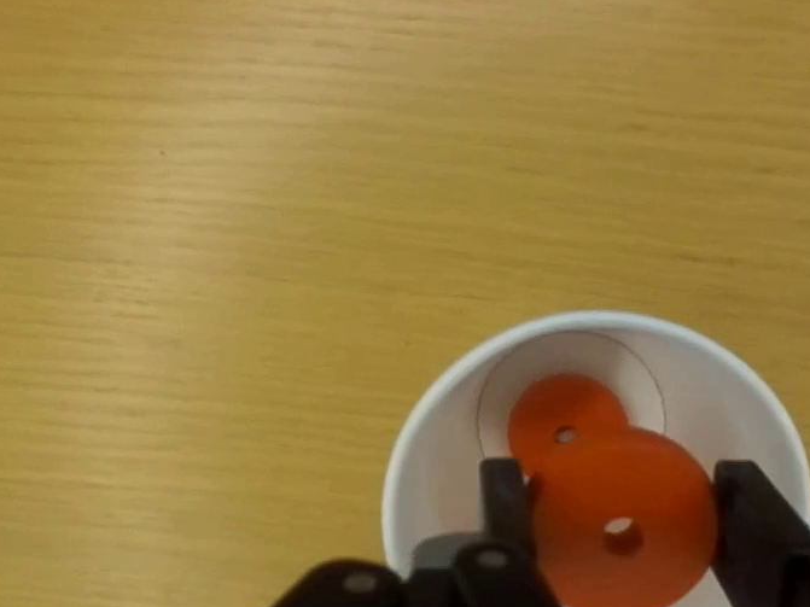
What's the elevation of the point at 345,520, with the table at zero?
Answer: Its height is 0.0 centimetres.
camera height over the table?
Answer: It's 29.1 centimetres up.
